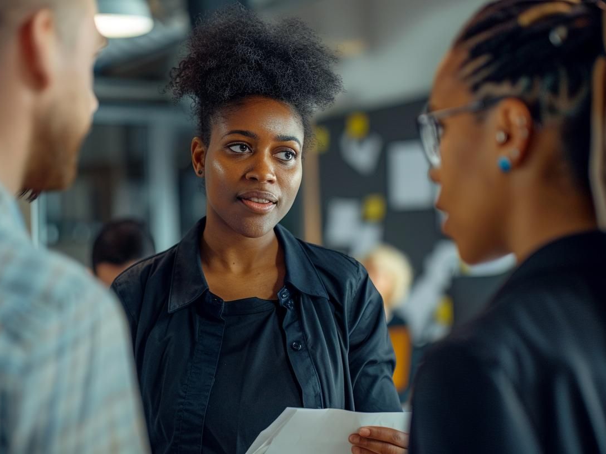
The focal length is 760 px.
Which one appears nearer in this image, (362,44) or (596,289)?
(596,289)

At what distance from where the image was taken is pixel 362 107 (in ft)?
16.7

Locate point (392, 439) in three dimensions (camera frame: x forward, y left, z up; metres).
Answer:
(1.43, -0.17, -0.40)

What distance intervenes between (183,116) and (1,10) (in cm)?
708

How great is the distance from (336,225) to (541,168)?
439 cm

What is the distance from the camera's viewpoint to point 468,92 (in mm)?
974

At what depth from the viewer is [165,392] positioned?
5.19 feet

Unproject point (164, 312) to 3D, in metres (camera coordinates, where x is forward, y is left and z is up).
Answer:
(1.67, 0.30, -0.19)

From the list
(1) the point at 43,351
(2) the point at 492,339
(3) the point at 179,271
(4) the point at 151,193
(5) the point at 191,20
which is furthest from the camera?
(4) the point at 151,193

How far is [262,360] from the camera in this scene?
1624 millimetres

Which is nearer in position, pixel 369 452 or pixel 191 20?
pixel 369 452

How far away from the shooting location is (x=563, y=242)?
2.93 ft

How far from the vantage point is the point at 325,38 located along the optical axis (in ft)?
17.6

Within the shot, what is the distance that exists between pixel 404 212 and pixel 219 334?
3.25 m

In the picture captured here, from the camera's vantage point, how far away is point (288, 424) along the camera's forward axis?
1425 mm

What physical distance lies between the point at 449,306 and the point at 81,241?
4293 millimetres

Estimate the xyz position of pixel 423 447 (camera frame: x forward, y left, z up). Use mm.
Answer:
(865, -135, -248)

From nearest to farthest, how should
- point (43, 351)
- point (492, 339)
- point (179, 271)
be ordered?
point (43, 351), point (492, 339), point (179, 271)

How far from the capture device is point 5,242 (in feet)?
2.46

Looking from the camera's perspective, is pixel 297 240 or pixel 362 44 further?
pixel 362 44

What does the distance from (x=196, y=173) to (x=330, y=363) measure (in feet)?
1.89

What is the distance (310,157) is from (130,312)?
12.6 feet

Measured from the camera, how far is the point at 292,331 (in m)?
1.66
